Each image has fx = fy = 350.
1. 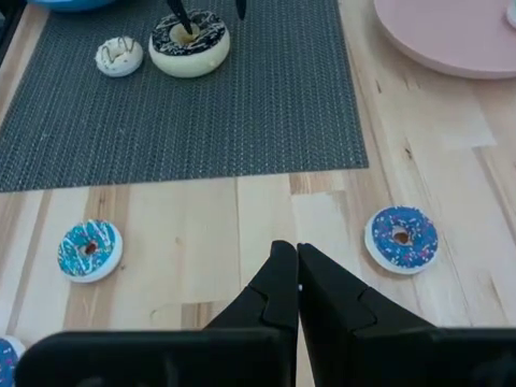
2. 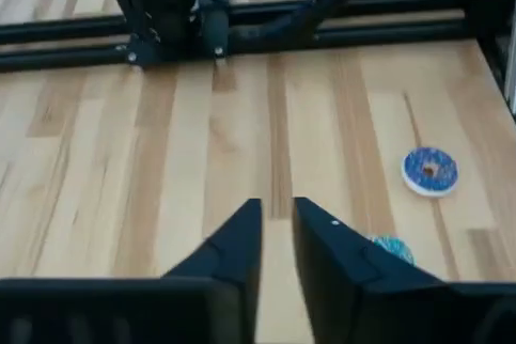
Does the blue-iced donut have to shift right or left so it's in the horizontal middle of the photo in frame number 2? Left.
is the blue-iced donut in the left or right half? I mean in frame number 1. Left.
